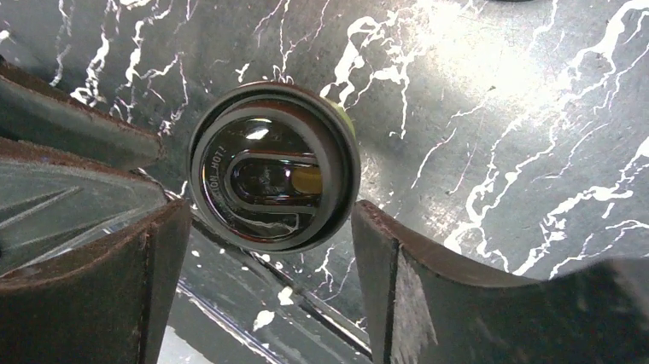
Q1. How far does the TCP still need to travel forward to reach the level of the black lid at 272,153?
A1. 29 mm

